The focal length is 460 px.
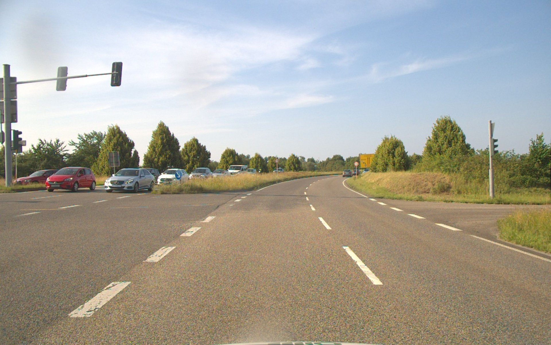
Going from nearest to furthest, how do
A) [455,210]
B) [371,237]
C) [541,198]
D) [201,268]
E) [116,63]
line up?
[201,268], [371,237], [455,210], [541,198], [116,63]

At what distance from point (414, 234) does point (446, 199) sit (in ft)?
47.4

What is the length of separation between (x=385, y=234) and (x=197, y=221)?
18.1 feet

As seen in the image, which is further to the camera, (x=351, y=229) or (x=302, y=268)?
(x=351, y=229)

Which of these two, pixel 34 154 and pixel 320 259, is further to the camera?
pixel 34 154

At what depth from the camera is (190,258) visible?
26.1ft

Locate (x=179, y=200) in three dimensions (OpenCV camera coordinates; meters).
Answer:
(-4.83, 1.42, 22.27)

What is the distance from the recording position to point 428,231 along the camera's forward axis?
1217 centimetres

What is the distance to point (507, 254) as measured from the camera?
29.2ft

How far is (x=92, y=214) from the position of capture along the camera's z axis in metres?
15.2

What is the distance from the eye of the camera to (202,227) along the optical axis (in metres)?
12.3

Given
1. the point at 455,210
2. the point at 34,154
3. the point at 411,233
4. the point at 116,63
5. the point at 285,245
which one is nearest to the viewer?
the point at 285,245

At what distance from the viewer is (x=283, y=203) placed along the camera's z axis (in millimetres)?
21795

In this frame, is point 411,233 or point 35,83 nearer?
point 411,233

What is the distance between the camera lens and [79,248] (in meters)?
8.89

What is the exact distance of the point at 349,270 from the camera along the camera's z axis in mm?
7200

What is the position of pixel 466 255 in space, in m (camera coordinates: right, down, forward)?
(3.48, 1.53, 8.65)

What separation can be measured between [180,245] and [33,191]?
23728 mm

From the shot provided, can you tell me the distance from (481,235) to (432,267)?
183 inches

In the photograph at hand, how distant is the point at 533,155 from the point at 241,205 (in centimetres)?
2111

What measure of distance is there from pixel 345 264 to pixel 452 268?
68.3 inches

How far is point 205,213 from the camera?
1607 centimetres

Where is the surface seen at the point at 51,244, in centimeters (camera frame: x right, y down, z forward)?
(-453, 140, 918)
